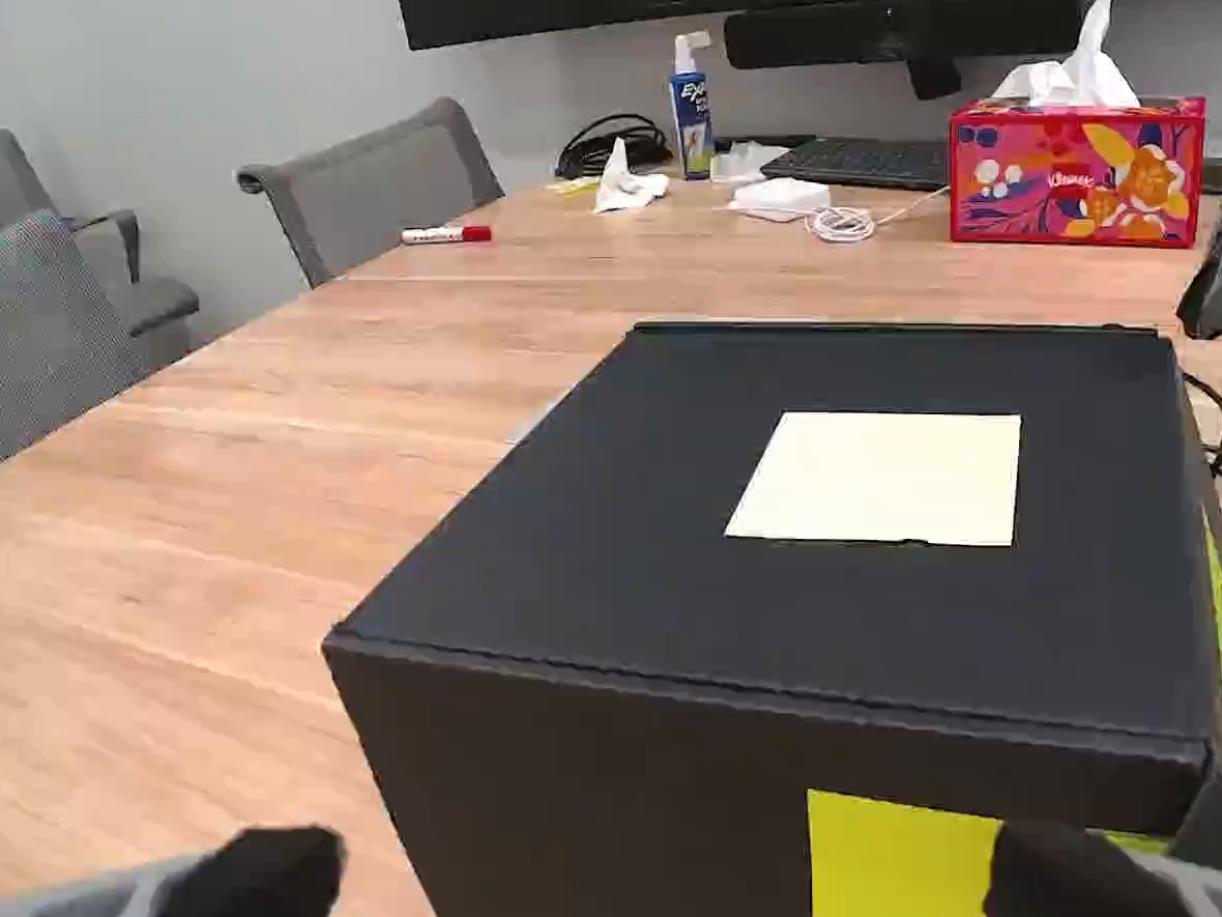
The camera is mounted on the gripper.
Q1. Depth to the box seen at 1034,176, please. In mm, please. Number only.
A1. 906

Q2. What's the grasp width for the box seen at 1034,176 (mm)? Number only.
A2. 120

Q3. Could you tell me how long the box seen at 1034,176 is in the real world (mm)? Number only.
A3. 223

